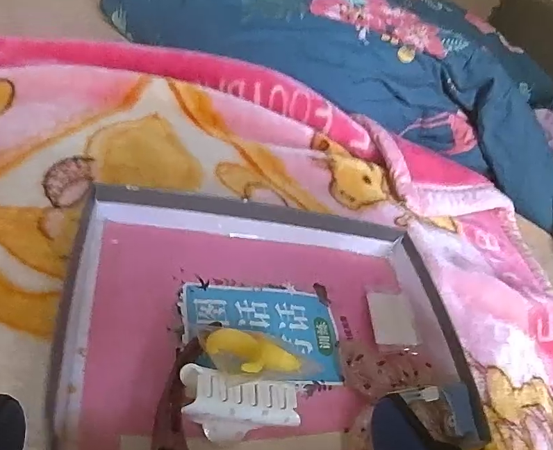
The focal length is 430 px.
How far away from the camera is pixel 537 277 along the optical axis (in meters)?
0.553

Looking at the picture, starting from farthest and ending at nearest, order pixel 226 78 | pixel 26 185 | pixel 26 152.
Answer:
pixel 226 78, pixel 26 152, pixel 26 185

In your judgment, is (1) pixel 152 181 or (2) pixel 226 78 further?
(2) pixel 226 78

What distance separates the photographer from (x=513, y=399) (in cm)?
35.0

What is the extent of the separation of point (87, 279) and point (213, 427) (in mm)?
145

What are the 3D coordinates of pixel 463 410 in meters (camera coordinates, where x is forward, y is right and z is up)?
(0.282, 0.148, -0.132)

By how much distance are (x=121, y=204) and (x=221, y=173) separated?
0.459ft

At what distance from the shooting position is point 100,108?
0.485 m

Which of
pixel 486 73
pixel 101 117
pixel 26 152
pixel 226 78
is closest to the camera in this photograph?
pixel 26 152

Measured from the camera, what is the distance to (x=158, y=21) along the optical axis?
26.43 inches

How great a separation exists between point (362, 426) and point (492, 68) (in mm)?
615

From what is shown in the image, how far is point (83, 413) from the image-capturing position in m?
0.219

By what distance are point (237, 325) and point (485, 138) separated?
59.0cm

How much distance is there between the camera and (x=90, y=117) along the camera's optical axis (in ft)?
1.528

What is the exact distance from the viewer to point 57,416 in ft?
0.641

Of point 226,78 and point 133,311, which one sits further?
point 226,78

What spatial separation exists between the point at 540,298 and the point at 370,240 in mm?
254

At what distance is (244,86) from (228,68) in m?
0.036

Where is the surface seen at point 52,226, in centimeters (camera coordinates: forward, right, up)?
(31.9, -18.3, 0.3)

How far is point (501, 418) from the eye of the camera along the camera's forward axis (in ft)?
1.077

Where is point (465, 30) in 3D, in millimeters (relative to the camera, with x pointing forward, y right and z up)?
(1055, 558, 563)

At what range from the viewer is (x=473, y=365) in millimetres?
365

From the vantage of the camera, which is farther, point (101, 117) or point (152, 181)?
point (101, 117)
